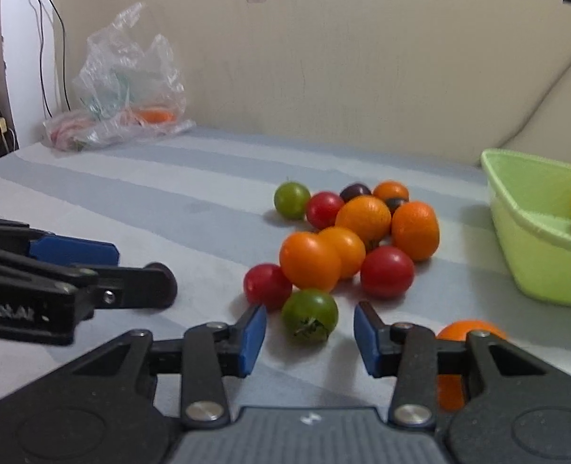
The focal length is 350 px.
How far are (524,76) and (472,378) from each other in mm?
413

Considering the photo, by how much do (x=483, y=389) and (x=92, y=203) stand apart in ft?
1.121

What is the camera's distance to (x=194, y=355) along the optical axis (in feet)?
0.262

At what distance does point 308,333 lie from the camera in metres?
0.154

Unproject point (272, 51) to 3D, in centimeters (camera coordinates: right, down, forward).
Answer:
(-2.2, -25.1, 44.8)

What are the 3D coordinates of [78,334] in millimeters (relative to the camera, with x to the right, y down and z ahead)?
(-117, 57, 168)

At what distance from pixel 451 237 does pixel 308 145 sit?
256 millimetres

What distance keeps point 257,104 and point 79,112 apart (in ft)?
1.053

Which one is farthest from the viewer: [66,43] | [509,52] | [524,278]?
[66,43]

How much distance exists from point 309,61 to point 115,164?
28.5 cm

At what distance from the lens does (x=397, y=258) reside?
18.1 cm

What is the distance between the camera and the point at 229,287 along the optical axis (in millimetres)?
202

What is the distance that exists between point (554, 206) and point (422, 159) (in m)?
0.192

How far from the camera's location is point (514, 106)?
13.60 inches

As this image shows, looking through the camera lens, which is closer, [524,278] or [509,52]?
[524,278]

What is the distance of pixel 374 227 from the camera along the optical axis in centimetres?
21.0

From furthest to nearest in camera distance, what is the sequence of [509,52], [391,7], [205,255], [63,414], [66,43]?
[66,43] > [391,7] > [509,52] > [205,255] > [63,414]

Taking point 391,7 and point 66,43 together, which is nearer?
point 391,7

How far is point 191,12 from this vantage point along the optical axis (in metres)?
0.462

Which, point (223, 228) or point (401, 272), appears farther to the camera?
point (223, 228)

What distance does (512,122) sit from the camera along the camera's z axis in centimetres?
35.6

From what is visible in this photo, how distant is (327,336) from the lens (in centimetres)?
15.6

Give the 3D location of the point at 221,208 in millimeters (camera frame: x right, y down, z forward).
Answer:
(-53, -20, 288)
